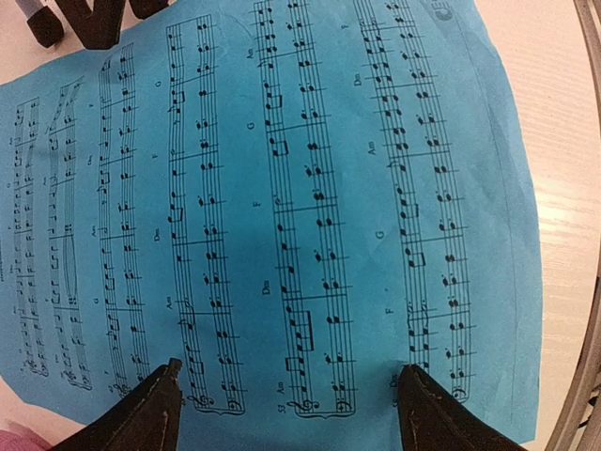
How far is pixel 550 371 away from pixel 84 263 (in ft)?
0.665

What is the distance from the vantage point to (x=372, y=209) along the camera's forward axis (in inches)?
4.03

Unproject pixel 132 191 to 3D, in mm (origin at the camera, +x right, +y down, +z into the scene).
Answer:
(-67, -12, 124)

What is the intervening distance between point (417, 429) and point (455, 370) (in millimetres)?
27

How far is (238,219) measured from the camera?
11.2 centimetres

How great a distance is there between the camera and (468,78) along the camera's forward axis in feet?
0.318

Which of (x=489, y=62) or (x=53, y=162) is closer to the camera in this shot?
(x=489, y=62)

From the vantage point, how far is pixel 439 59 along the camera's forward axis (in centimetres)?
10.0

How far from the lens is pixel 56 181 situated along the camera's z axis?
136 mm

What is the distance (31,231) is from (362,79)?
186 millimetres

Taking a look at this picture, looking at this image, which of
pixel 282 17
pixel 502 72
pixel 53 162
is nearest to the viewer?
pixel 502 72

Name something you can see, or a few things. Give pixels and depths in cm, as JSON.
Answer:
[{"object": "sheet-music page", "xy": [282, 216], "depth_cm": 10.9}]

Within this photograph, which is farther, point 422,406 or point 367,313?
point 367,313

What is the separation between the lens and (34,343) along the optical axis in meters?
0.136

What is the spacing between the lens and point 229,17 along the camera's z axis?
0.396 feet

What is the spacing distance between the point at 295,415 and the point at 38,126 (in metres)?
0.206

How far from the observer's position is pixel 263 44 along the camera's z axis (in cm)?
11.6

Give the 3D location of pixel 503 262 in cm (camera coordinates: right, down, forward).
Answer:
(7.2, 1.4, 9.1)
